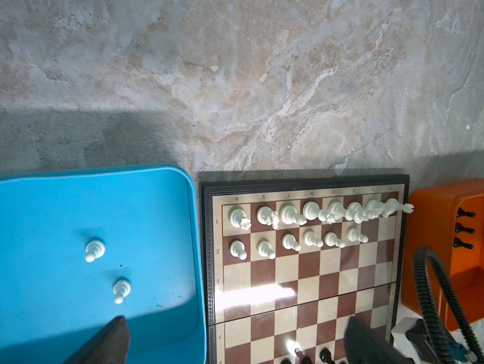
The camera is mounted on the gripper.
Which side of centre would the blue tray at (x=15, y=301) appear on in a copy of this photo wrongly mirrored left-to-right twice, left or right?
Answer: left
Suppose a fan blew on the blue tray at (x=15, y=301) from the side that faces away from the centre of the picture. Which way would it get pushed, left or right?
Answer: right
